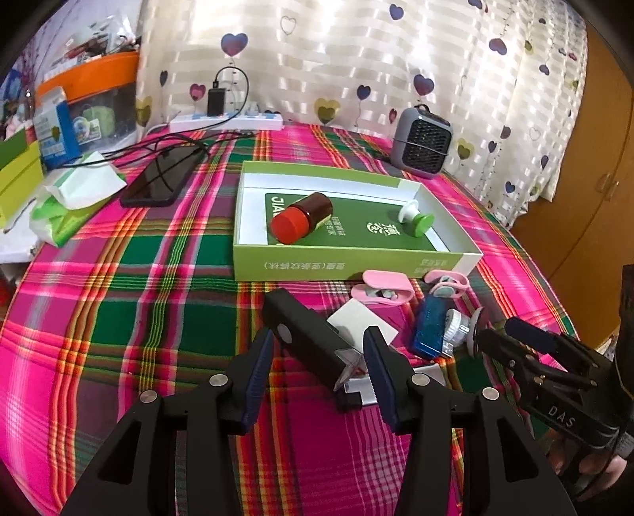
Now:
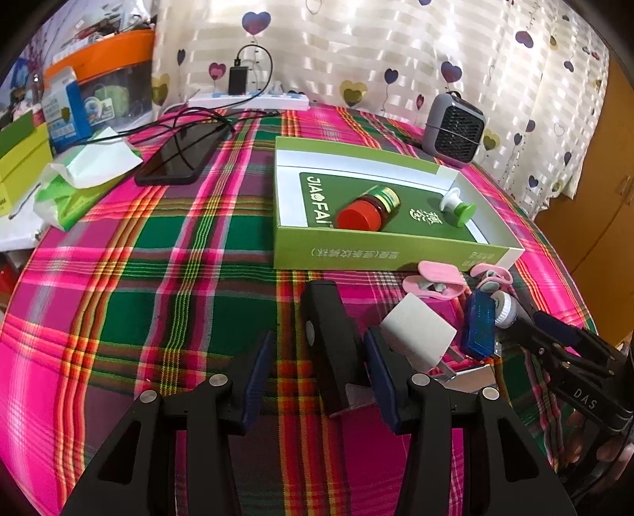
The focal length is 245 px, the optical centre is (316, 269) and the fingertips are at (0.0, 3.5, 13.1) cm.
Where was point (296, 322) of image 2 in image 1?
[252, 325]
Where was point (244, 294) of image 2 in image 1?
[210, 302]
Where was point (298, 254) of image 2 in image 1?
[254, 267]
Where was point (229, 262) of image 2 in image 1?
[199, 275]
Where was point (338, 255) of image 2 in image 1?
[288, 268]
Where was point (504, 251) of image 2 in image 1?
[459, 257]
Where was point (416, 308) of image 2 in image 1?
[356, 312]
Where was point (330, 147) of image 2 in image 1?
[294, 169]
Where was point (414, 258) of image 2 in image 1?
[361, 268]
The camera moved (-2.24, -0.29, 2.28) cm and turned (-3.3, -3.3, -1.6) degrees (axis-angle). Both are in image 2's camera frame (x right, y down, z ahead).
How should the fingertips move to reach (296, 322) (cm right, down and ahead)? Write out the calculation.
In image 1: (252, 325)
Lens distortion: too large to triangulate
Depth ~ 13.4 cm
Right of the camera = (x - centre x) * depth / focal length = (296 - 316) * 13.4 / 245 = -1.1 cm
Down from the camera = (y - centre y) * depth / focal length = (322 - 269) * 13.4 / 245 = 2.9 cm
Offset = (right, down, depth) - fingertips = (-1.1, 2.9, 13.4) - (0.0, 3.5, 13.1) = (-1.1, -0.6, 0.3) cm
Between the fingers? yes
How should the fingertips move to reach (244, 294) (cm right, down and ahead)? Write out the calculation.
In image 1: (210, 302)
Lens distortion: too large to triangulate
Depth ~ 13.9 cm
Right of the camera = (x - centre x) * depth / focal length = (244 - 316) * 13.9 / 245 = -4.1 cm
Down from the camera = (y - centre y) * depth / focal length = (294 - 269) * 13.9 / 245 = 1.4 cm
Offset = (right, down, depth) - fingertips = (-4.1, 1.4, 13.9) - (0.0, 3.5, 13.1) = (-4.1, -2.1, 0.8) cm
Between the fingers? maybe
